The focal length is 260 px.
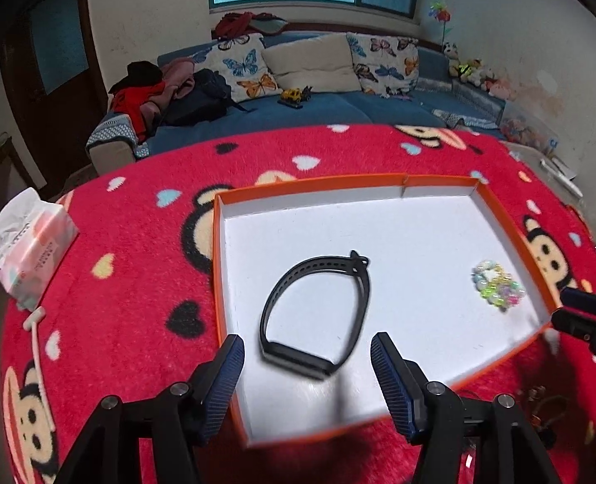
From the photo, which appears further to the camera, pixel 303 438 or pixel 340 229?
pixel 340 229

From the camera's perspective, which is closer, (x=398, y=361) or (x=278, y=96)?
(x=398, y=361)

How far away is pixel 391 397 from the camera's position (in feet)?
0.255

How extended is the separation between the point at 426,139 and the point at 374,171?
166 millimetres

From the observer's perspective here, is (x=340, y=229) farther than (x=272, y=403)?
Yes

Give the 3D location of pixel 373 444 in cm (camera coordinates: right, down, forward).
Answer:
(4.8, 12.8, 12.1)

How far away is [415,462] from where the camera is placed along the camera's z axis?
0.109 m

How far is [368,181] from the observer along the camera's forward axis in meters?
0.236

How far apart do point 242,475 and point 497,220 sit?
13.60 inches

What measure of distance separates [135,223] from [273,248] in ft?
0.532

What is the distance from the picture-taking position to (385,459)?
113 millimetres

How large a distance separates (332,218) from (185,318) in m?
0.153

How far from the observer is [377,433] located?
0.125 metres

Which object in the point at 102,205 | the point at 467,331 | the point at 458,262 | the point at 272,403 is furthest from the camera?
the point at 102,205

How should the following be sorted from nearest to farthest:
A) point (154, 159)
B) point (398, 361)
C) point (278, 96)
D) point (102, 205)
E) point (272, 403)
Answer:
point (398, 361), point (272, 403), point (102, 205), point (154, 159), point (278, 96)

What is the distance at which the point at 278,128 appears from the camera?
104.0 centimetres

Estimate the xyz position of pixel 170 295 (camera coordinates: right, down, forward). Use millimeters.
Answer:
(-104, 41, 187)

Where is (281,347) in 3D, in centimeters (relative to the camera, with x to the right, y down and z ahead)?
(-1.0, 6.0, 13.9)

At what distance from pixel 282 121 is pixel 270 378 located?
1.138 meters

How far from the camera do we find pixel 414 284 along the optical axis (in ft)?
0.636

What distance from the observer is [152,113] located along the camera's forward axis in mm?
954

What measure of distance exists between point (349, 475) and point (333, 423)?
0.040 meters

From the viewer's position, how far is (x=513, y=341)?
159 mm
